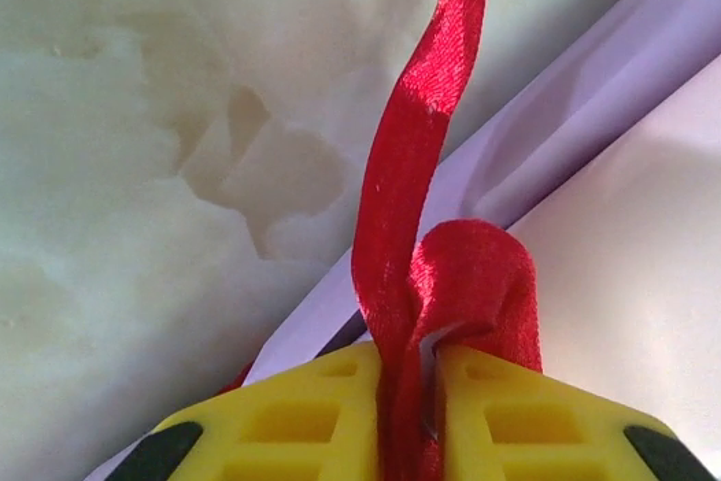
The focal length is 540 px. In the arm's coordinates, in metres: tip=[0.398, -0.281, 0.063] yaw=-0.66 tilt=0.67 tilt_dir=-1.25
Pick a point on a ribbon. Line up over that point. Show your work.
Ribbon: at (431, 84)
Spot straight below the gripper: (300, 202)
Error right in the picture ~ 0.021 m
Error up in the picture ~ 0.037 m
Picture right, in the arm's axes = (cos(yaw), sin(yaw)) = (cos(-0.66), sin(-0.66)) = (0.790, -0.613)
Picture up, in the arm's axes = (-sin(yaw), cos(yaw)) = (0.613, 0.790)
Move = error right * picture right + error up * picture up = 0.021 * (0.790, -0.613) + 0.037 * (0.613, 0.790) = (0.039, 0.016) m
Target = tip + move = (0.398, -0.281) + (0.039, 0.016) = (0.437, -0.265) m
Distance to move = sqrt(0.039**2 + 0.016**2) = 0.042 m
Lined up before moving (within 0.02 m)? 0.042 >= 0.02, so no
